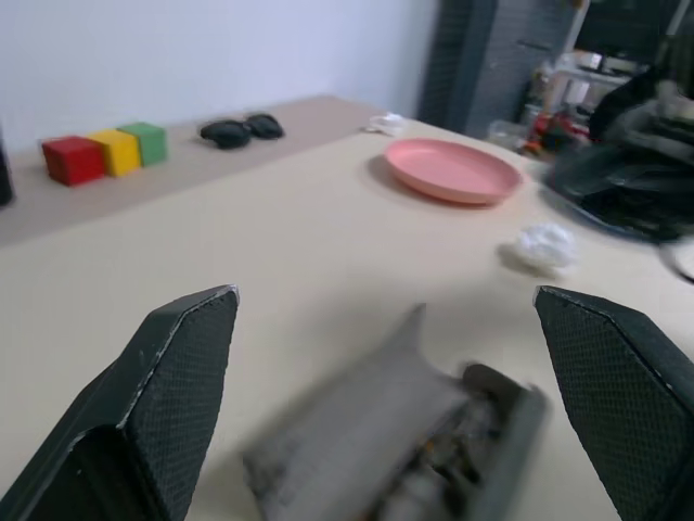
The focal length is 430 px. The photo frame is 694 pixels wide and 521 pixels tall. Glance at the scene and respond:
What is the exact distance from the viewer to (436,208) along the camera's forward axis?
1.669ft

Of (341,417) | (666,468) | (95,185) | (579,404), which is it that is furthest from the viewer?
(95,185)

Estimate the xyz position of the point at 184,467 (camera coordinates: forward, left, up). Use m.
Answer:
(0.071, 0.027, -0.034)

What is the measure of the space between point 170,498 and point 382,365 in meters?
0.226

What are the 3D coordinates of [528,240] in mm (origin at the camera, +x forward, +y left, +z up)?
(419, -179, 22)

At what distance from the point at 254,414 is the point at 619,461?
7.96 inches

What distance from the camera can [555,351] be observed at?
9.4cm

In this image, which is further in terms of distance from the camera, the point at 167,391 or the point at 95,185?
the point at 95,185

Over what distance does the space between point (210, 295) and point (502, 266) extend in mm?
378

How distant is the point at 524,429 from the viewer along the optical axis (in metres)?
0.230

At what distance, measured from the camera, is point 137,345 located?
6.8 centimetres

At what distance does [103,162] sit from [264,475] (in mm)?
400

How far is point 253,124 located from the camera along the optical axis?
620 millimetres

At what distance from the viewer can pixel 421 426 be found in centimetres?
24.9

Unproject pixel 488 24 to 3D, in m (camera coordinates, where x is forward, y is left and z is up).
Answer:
(1.052, -0.352, 0.595)

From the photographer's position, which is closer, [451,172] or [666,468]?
[666,468]

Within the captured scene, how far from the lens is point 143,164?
497 mm

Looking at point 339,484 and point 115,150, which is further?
point 115,150

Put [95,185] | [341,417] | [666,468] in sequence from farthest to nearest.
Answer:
1. [95,185]
2. [341,417]
3. [666,468]

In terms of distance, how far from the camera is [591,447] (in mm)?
78

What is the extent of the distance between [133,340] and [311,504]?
0.170m

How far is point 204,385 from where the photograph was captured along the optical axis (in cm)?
8.0

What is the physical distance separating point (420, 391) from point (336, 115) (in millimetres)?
628
